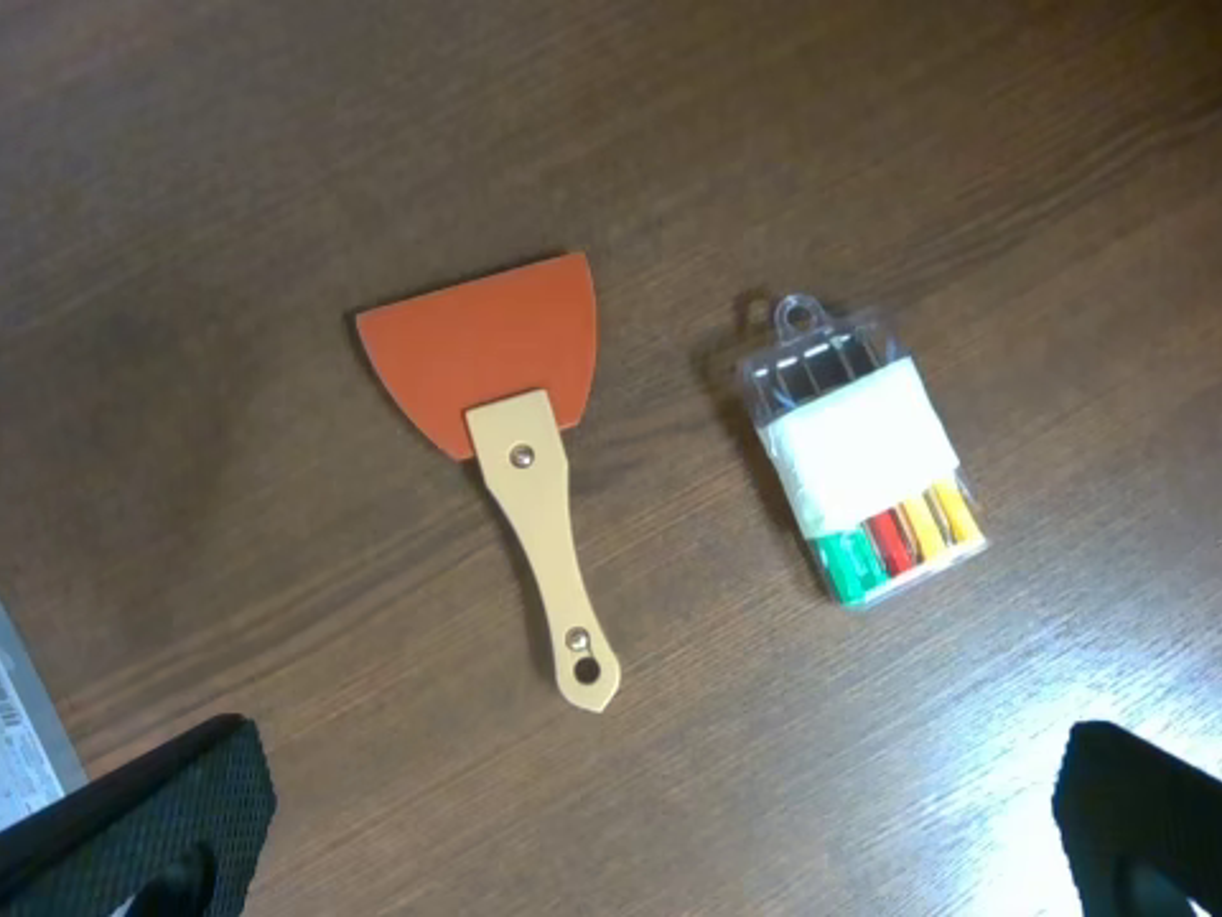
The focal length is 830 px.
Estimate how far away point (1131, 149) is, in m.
0.389
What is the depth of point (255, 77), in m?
0.370
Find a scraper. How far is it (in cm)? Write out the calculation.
Location: (477, 347)
Endpoints: (468, 284), (586, 709)
Size in the image = √((586 - 468)² + (709 - 284)²) = 441 px
Real size ≈ 17.9 cm
Distance from the camera = focal length × real size / size in the image = 830 × 17.9 / 441 = 33.7 cm
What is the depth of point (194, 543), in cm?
33.7
